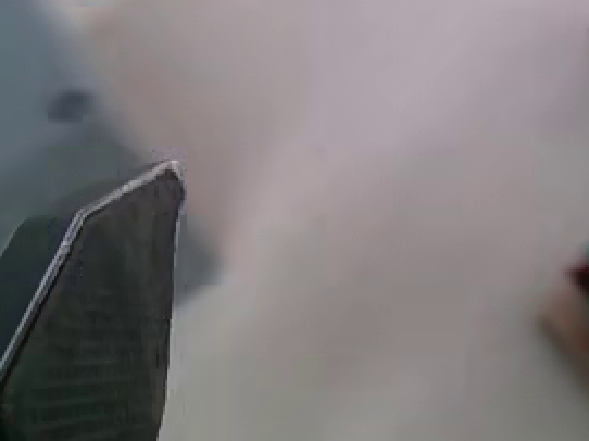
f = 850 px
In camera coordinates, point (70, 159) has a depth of 14.7 centimeters.
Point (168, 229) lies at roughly 10.6 centimeters from the camera.
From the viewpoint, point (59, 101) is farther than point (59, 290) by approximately 7.1 centimeters.
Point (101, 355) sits 8.2 centimeters from the camera.
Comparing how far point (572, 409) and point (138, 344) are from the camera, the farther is point (572, 409).
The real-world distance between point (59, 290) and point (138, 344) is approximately 1.8 centimeters.
